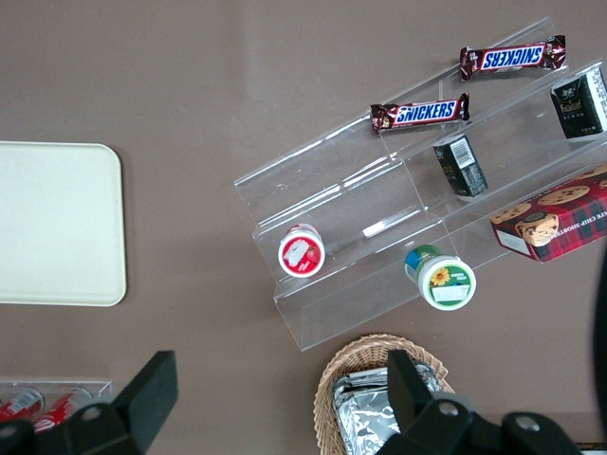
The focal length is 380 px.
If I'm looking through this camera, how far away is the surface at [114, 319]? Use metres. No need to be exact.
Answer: 0.62
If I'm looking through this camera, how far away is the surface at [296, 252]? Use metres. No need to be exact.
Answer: 0.41
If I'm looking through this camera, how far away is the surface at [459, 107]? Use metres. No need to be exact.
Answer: 0.51
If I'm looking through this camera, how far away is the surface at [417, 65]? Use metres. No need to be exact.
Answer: 0.54
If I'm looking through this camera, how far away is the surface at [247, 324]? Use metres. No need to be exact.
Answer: 0.61
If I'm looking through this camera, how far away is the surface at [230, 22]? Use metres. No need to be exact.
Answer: 0.54
